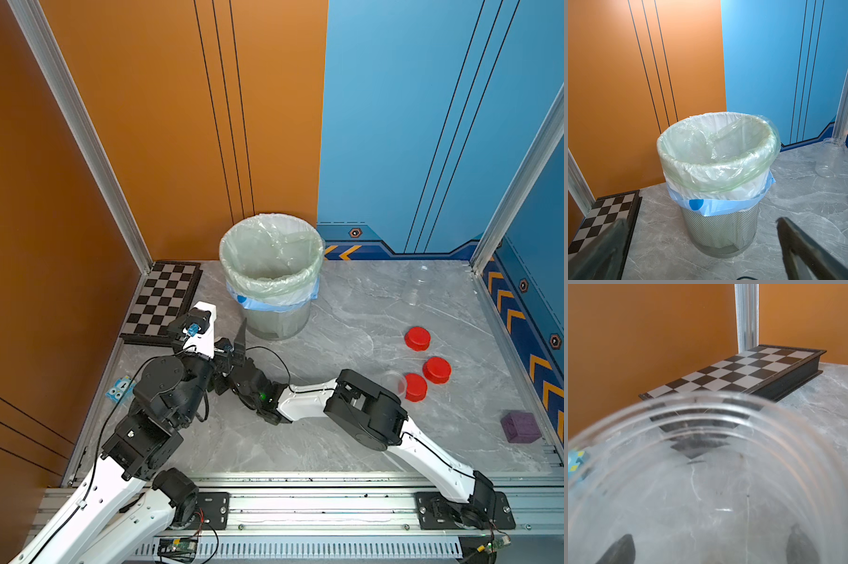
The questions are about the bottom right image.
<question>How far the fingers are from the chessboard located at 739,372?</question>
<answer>approx 291 millimetres</answer>
